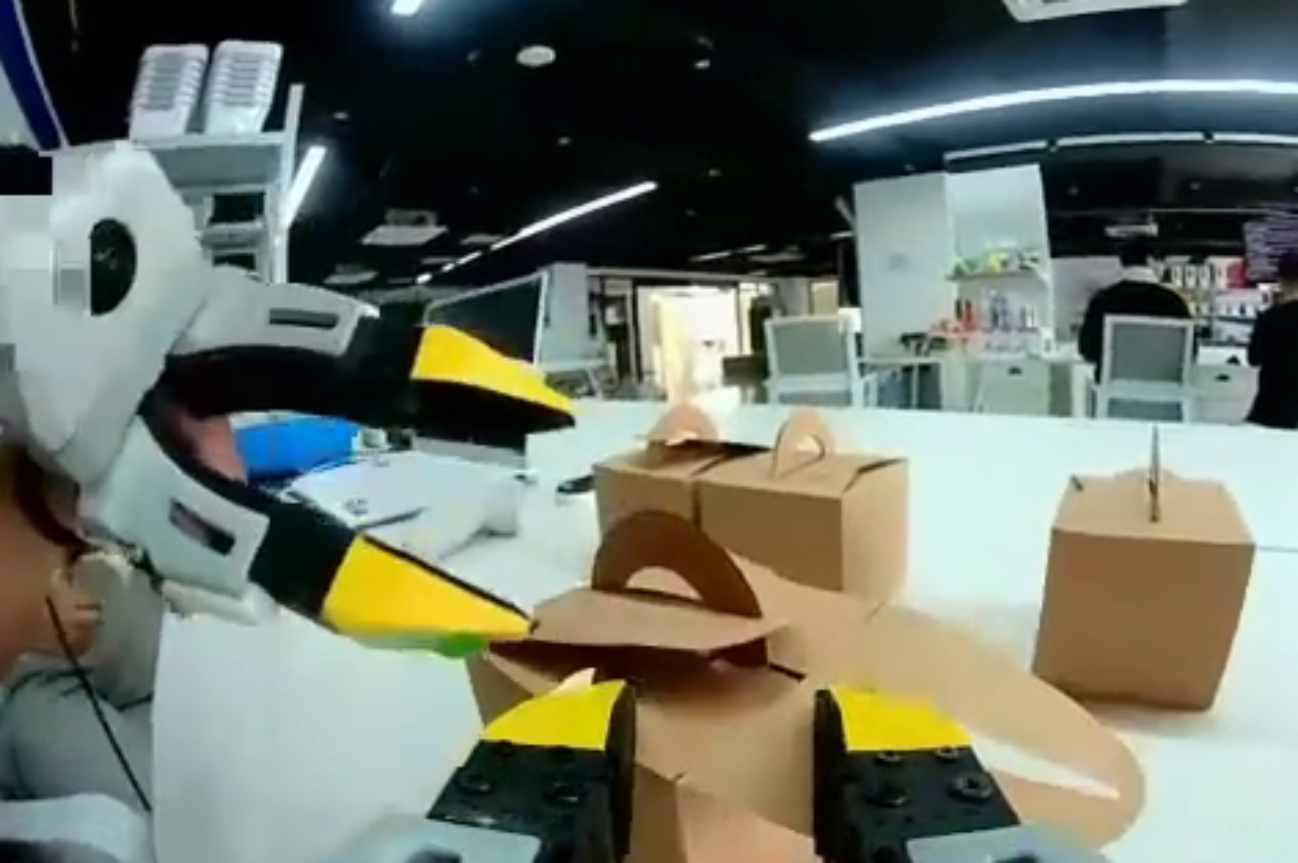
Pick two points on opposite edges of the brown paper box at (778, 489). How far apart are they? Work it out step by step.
Real span ≈ 18.9 cm
Edge pixels: (634, 452), (905, 523)
Span in the image = √((905 − 634)² + (523 − 452)²) = 280 px
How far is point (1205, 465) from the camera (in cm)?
52.0
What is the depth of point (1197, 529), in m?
0.18
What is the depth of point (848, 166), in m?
4.68
